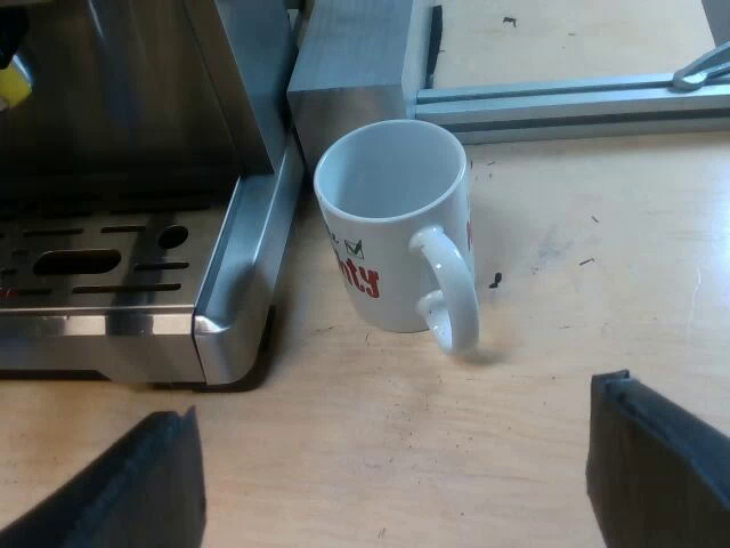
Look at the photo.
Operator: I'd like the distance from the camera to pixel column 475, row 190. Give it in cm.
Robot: 48.0cm or so.
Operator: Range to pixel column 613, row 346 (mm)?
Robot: The depth is 381mm.
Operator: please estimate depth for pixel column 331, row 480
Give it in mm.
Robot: The depth is 359mm.
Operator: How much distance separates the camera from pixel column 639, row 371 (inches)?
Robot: Roughly 14.5in from the viewpoint.
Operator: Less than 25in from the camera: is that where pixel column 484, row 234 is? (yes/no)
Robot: Yes.
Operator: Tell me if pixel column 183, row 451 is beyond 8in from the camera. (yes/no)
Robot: No.
